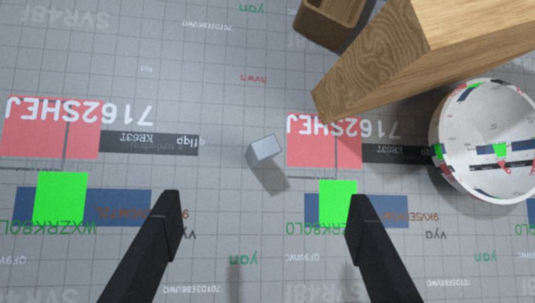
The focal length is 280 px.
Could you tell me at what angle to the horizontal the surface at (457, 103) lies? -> 50 deg.
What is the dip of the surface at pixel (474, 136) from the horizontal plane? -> 0 deg.
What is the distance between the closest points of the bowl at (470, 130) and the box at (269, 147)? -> 0.152 meters.
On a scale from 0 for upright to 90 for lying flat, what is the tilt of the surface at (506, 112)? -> 31 deg.
